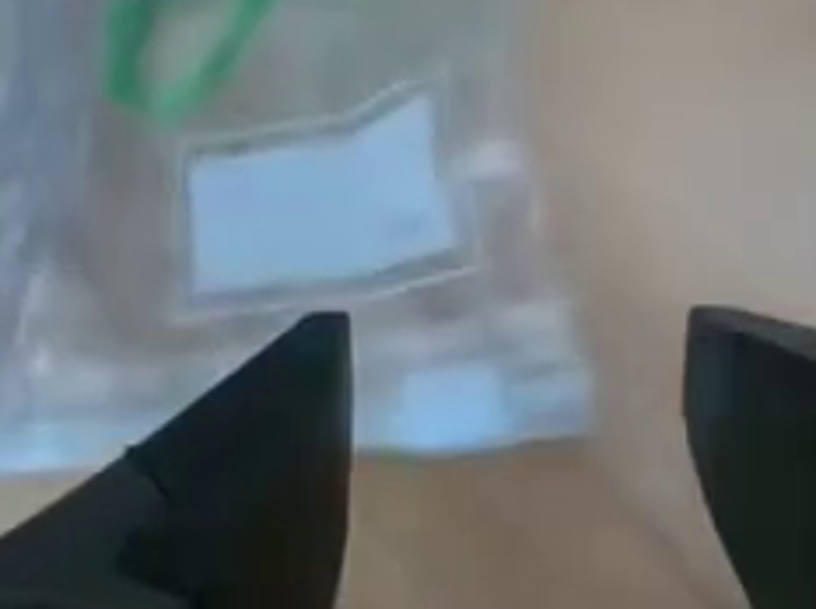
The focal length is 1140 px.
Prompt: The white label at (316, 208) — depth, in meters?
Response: Its depth is about 0.178 m.

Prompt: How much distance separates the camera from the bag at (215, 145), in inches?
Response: Its depth is about 7.7 in.

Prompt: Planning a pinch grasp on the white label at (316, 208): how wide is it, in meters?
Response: About 0.024 m, judging by the image.

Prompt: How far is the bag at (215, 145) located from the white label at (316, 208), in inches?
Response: 1.1 in or so.

